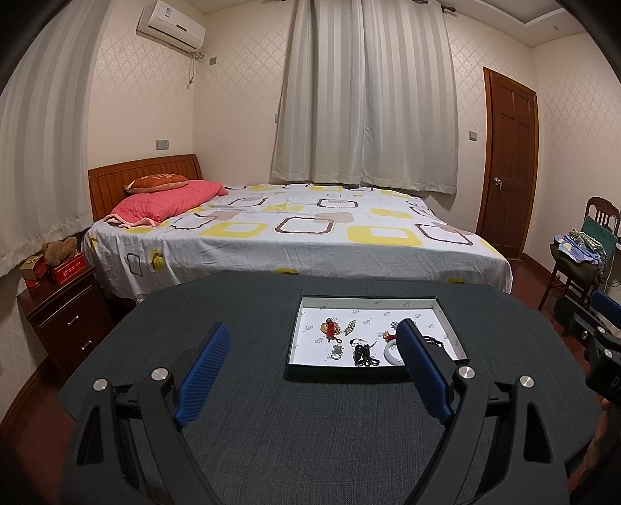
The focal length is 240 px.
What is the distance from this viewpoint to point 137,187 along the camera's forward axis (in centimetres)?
115.3

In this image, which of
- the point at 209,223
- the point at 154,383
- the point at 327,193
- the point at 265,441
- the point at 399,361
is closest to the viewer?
the point at 154,383

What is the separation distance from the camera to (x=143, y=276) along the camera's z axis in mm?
847

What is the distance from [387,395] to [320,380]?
11.5 cm

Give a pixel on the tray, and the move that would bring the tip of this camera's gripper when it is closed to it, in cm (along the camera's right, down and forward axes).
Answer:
(369, 303), offset (12.9, 6.1, 39.8)

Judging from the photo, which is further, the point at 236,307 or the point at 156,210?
the point at 156,210

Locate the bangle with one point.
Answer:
(390, 351)

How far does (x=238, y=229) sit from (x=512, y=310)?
0.988 metres

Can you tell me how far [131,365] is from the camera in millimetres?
333

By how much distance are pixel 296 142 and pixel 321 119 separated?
30.0cm

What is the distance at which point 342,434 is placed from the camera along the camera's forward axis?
26.5 centimetres

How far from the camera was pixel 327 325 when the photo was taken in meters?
0.482

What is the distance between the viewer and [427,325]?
1.539 feet

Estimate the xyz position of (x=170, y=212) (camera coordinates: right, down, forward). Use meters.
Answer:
(-0.784, -0.266, 1.118)

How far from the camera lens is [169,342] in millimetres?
413

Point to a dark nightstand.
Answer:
[65,310]

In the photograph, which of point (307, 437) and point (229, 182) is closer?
point (307, 437)

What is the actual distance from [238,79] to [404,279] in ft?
7.390

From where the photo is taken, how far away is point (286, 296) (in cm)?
61.0

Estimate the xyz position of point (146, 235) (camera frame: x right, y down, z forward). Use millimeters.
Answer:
(-715, -110, 838)
